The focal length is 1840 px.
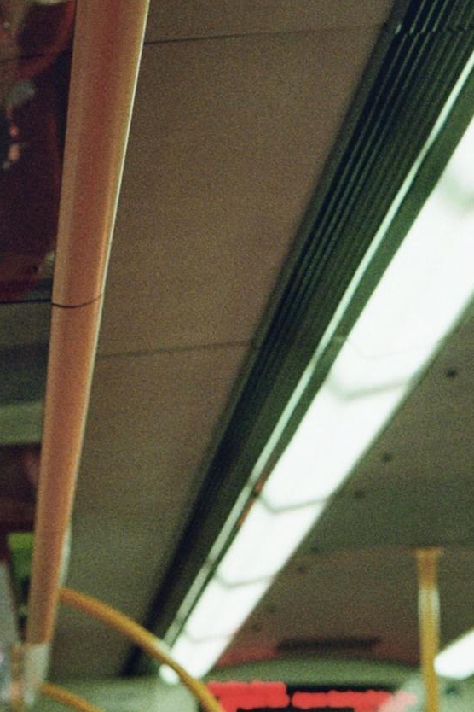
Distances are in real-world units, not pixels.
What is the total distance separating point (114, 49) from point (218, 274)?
10.1 ft

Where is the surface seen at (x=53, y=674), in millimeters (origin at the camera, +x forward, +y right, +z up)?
(13117, -1314, -2281)

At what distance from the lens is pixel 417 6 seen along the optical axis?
3.61 m

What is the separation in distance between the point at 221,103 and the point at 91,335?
87cm

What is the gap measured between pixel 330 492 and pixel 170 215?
3085 mm

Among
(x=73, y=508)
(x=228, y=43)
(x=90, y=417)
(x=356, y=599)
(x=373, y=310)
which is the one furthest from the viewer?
(x=356, y=599)

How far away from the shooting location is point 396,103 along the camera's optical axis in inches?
159

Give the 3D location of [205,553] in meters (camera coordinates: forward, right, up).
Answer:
(8.67, -0.15, -0.93)

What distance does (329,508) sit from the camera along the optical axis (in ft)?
27.1

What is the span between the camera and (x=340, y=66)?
3883 millimetres

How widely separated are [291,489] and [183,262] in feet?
8.35

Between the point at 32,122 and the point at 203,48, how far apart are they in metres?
1.41

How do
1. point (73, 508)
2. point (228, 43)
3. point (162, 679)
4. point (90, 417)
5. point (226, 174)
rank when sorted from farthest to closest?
1. point (162, 679)
2. point (73, 508)
3. point (90, 417)
4. point (226, 174)
5. point (228, 43)

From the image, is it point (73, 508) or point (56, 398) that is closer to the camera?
point (56, 398)

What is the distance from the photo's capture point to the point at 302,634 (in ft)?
38.7

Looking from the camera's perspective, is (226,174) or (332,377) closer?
(226,174)

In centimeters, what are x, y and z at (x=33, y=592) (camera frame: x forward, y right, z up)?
(650, -72, -84)

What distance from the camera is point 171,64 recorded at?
385 centimetres

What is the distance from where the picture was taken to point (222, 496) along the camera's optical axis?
7572mm

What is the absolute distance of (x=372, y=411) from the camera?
638cm

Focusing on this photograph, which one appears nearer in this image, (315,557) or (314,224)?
(314,224)

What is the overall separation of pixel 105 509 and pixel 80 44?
20.1 feet

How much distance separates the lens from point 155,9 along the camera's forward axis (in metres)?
3.59
